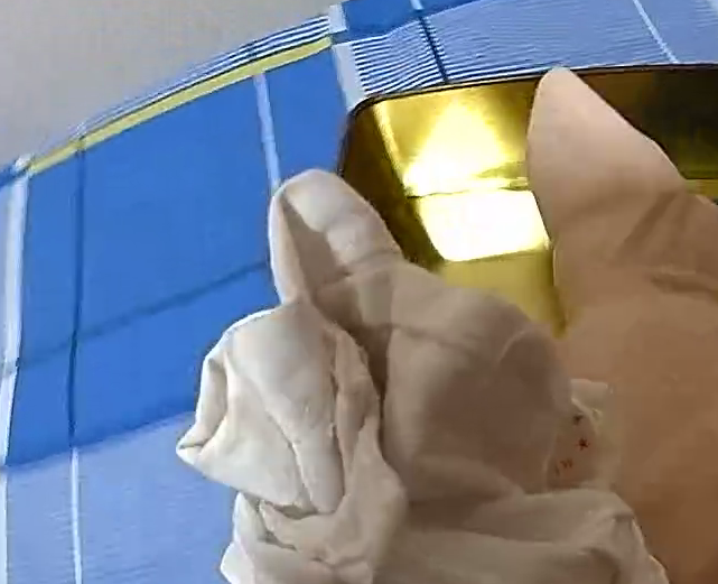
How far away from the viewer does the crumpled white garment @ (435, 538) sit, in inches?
3.0 in.
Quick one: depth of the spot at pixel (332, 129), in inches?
11.4 in.
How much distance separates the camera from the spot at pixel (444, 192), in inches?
8.7 in.
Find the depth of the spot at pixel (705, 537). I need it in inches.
4.6 in.
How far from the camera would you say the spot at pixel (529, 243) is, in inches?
8.2 in.
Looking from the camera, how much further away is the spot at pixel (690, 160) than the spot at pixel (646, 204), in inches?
1.5 in.
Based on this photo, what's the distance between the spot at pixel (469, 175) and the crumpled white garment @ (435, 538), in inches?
6.2 in.
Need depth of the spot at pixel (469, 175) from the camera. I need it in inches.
8.5 in.
